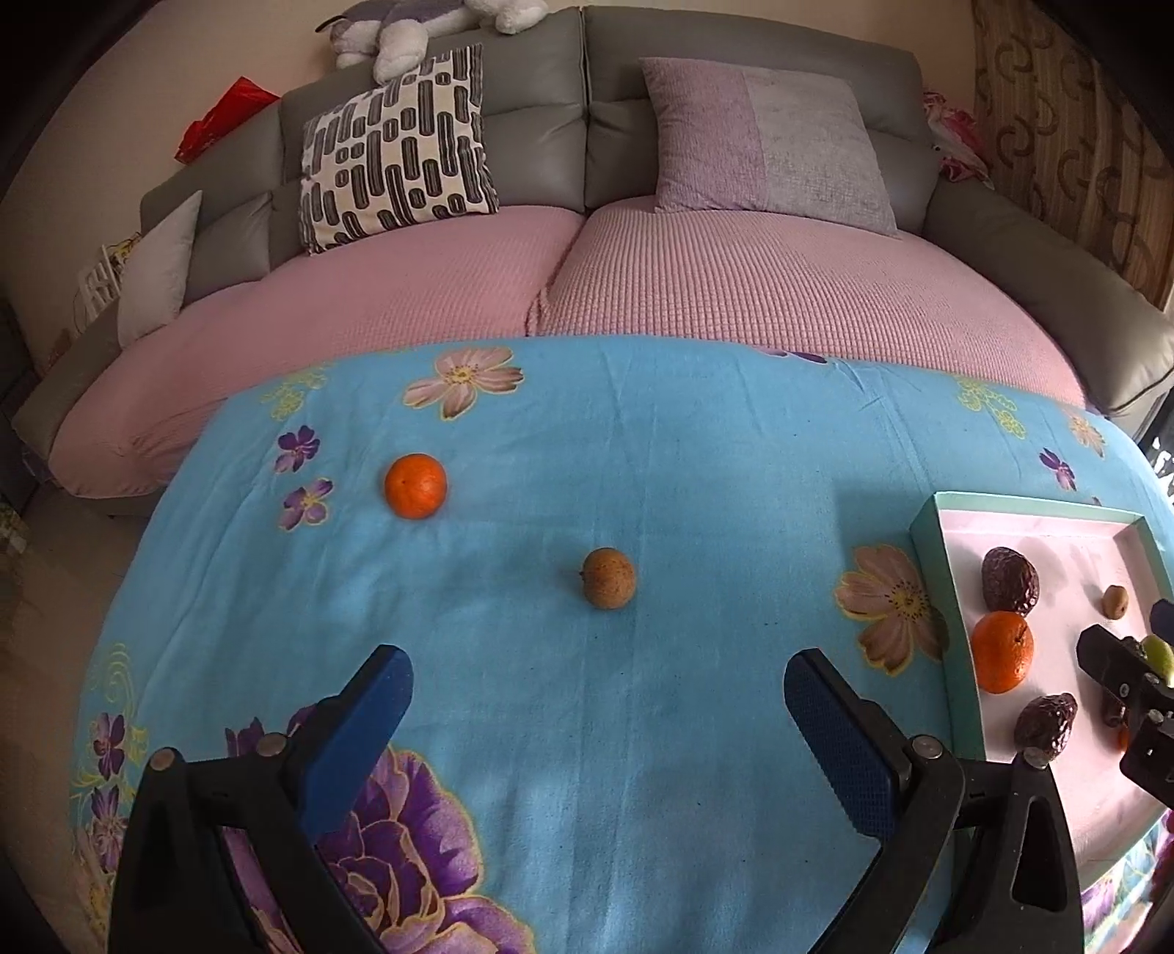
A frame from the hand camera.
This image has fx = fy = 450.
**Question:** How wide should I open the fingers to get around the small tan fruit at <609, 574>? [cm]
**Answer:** That'd be about 2.3 centimetres.

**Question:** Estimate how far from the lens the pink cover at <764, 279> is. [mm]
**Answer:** Estimated at 378 millimetres.

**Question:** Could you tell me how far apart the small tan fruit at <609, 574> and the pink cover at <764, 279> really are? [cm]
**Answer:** Straight line: 36.0 centimetres.

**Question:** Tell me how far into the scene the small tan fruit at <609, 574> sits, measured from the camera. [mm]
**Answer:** Approximately 185 millimetres.

